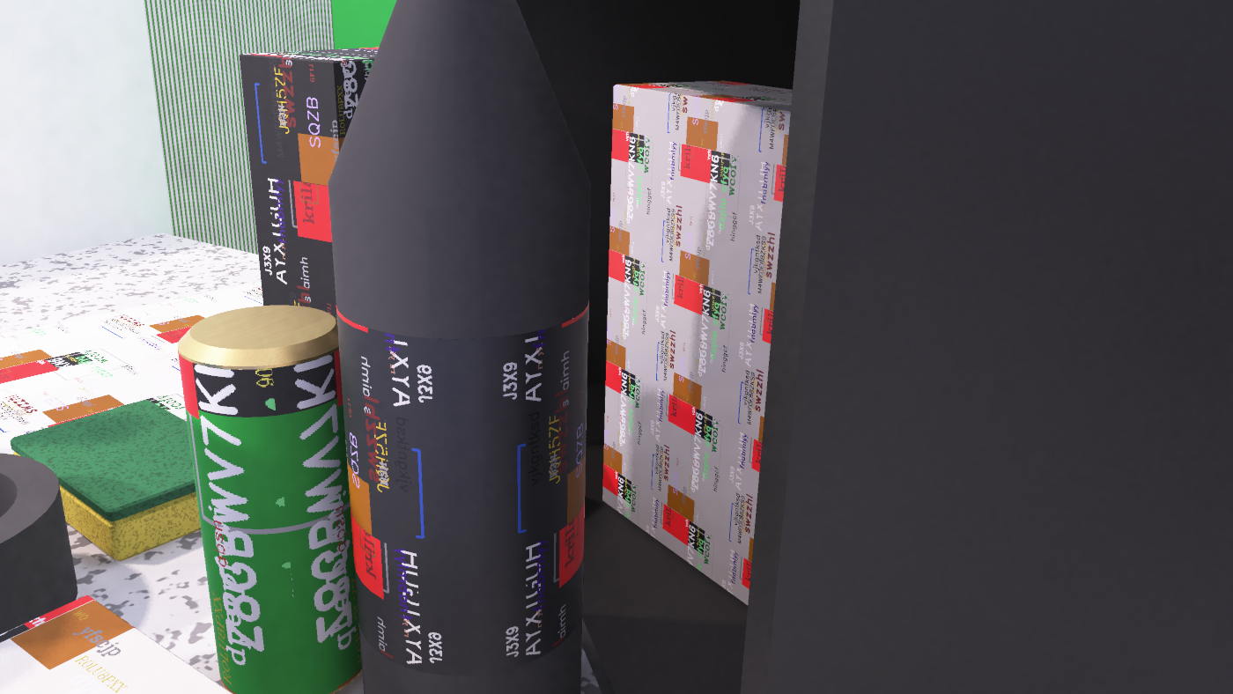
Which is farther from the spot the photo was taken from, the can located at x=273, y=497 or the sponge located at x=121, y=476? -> the sponge
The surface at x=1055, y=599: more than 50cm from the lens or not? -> no
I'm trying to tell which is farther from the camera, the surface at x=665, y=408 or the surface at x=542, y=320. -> the surface at x=665, y=408
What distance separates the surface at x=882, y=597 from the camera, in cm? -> 21.4cm
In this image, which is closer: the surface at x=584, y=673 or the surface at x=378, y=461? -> the surface at x=378, y=461
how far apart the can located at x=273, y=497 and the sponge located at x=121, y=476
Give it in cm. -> 17.8cm
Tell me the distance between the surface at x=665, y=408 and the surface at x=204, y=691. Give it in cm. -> 21.3cm
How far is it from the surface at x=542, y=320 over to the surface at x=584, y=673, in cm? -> 16.0cm
